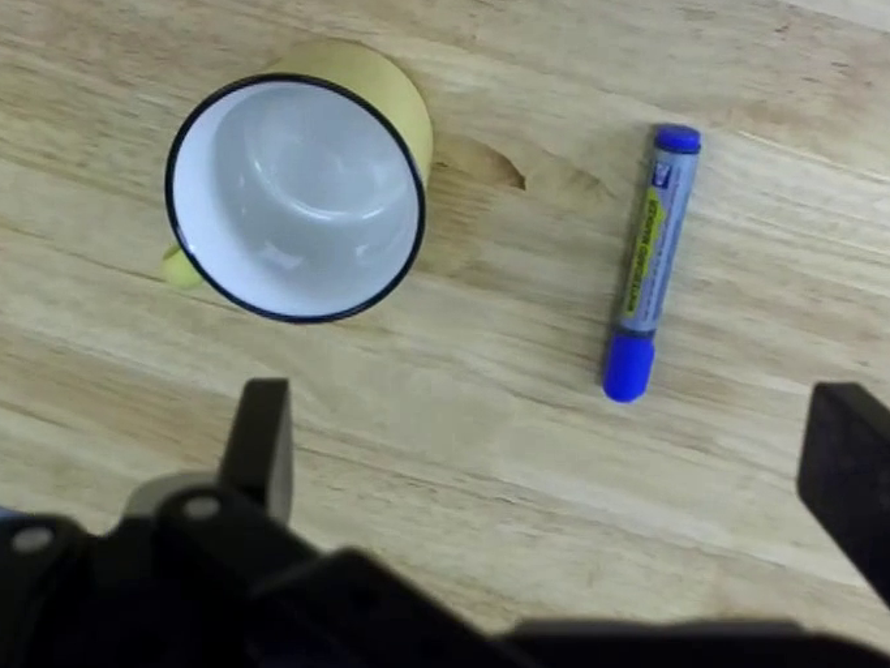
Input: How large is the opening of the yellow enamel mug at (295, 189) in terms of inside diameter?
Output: 8.8 centimetres.
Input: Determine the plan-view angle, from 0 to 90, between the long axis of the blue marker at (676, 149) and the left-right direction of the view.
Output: 85°.
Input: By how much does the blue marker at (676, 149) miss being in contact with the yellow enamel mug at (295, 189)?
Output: 8.8 centimetres.
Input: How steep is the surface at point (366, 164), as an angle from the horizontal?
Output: 3°.
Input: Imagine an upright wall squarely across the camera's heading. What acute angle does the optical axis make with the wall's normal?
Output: 61°.
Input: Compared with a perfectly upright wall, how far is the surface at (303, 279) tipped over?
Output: 0°.
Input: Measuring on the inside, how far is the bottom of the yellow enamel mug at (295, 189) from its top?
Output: 8.1 centimetres.
